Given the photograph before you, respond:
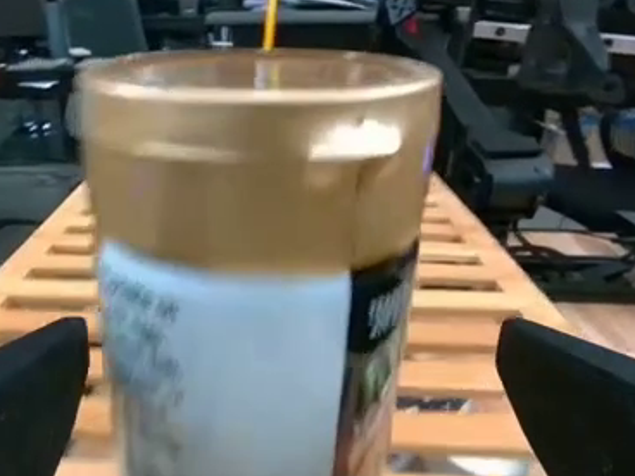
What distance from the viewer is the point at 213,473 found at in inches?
3.51

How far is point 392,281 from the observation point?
9.0 centimetres

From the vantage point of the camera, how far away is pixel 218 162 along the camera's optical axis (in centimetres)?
7.3

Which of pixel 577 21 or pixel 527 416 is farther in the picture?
pixel 577 21

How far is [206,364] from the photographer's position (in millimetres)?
84

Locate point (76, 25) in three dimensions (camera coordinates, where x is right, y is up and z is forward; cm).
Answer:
(-95.1, 84.6, 208.8)

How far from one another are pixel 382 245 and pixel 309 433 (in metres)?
0.032

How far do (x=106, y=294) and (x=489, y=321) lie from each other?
0.614ft

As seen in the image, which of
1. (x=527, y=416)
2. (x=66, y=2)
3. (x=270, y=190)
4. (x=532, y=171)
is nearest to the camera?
(x=270, y=190)

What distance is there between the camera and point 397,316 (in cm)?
9.5

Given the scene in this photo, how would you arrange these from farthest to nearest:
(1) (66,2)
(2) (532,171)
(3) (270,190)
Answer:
1. (1) (66,2)
2. (2) (532,171)
3. (3) (270,190)

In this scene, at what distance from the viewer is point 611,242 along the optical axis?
0.733m

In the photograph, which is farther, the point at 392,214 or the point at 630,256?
the point at 630,256

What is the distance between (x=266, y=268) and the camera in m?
0.079

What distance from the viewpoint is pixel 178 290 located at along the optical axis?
8.1cm

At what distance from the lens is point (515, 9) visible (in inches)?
14.83

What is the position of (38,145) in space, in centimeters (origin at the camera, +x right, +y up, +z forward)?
(-150.1, 50.0, 281.9)

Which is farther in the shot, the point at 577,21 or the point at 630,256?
the point at 630,256

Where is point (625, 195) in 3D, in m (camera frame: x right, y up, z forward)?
(0.884, 0.123, 1.774)

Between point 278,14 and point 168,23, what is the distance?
7.469 feet

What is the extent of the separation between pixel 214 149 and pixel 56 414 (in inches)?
2.01

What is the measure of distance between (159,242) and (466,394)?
0.149 metres

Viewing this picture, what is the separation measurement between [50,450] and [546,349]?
0.080m
